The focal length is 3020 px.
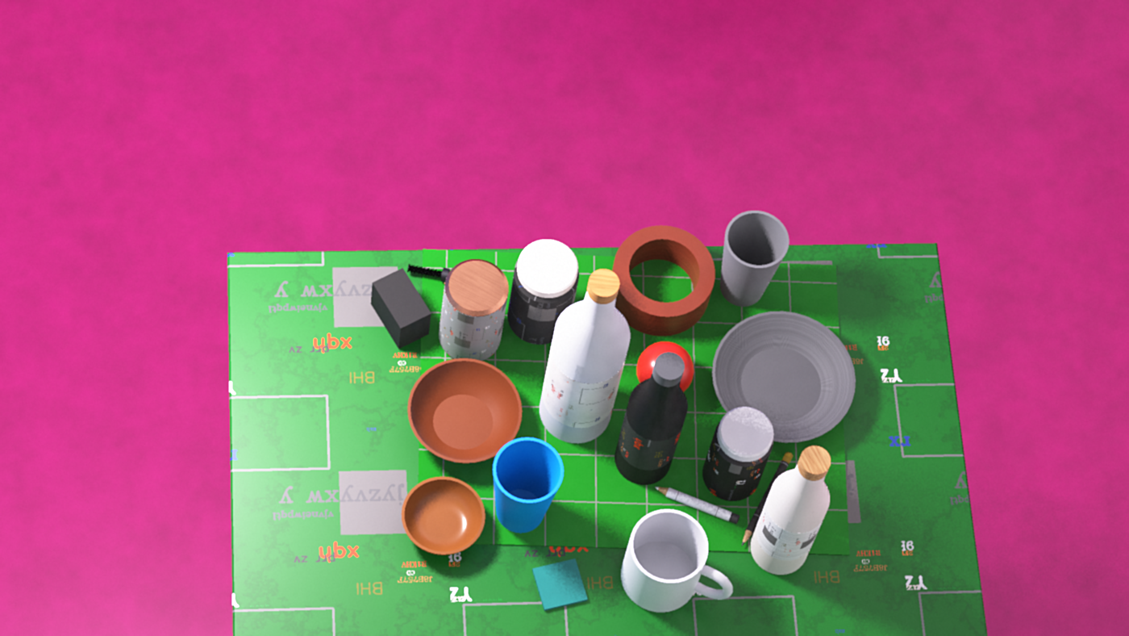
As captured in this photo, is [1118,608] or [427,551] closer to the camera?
[427,551]

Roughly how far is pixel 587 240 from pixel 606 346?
131.2 centimetres

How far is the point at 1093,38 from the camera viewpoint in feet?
14.85

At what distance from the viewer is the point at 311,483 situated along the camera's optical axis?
10.274ft

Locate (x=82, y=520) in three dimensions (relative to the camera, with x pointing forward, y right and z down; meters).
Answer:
(4.044, -0.645, 0.271)

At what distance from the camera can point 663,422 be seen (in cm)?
302.9

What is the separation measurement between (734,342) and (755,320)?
34 mm

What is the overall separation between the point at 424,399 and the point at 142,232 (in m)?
1.18

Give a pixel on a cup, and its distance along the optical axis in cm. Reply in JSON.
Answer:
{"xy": [751, 256], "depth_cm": 325.8}

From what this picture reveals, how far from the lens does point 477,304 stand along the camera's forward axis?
3100 millimetres

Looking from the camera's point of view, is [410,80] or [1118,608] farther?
[410,80]

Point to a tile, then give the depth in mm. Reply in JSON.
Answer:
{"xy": [560, 584], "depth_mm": 3102}

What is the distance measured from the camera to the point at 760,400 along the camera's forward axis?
3.21 meters

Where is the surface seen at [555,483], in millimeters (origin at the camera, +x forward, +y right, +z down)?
(3068, -9, 167)

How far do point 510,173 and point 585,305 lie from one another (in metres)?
1.40

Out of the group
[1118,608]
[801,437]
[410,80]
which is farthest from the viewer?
[410,80]

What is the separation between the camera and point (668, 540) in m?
3.12

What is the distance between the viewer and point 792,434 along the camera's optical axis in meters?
3.18

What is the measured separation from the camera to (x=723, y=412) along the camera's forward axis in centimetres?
320.7
